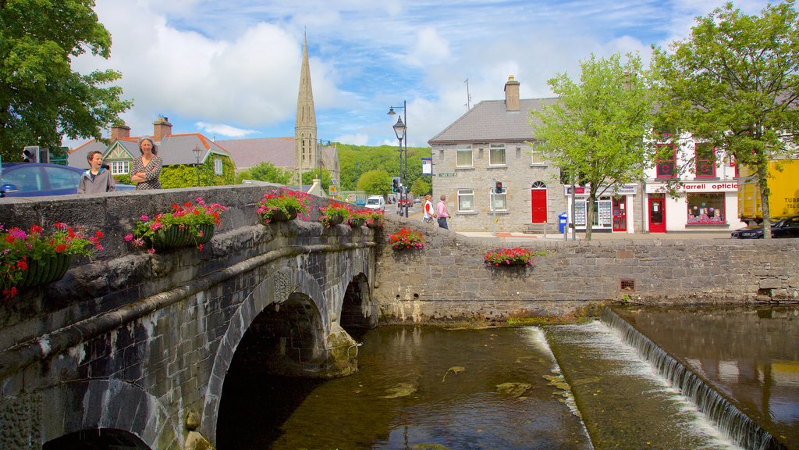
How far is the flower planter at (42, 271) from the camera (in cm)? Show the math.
Opposite edges: (18, 287), (72, 255)
Physical span ≈ 37.5 cm
Span in pixels = √((72 - 18)² + (287 - 255)²) = 63 px
Focal length ≈ 590 px
Depth = focal length · physical span / span in pixels = 590 · 37.5 / 63 = 351.2 cm
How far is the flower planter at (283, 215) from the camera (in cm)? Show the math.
Opposite edges: (271, 215), (299, 213)
Physical span ≈ 38.1 cm
Span in pixels = √((299 - 271)² + (215 - 213)²) = 28 px
Depth = focal length · physical span / span in pixels = 590 · 38.1 / 28 = 802.8 cm
